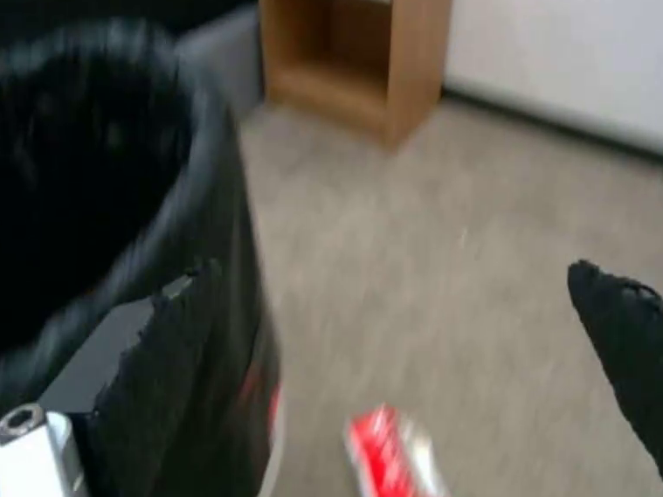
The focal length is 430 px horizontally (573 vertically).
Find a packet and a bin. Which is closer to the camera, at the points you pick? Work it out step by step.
Packet: pixel (397, 475), depth ~ 51.6 cm
Bin: pixel (72, 179), depth ~ 33.2 cm
Depths: 33.2 < 51.6
Answer: bin
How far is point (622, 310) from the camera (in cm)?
10.2
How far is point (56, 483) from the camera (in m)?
0.061
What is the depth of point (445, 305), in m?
0.733
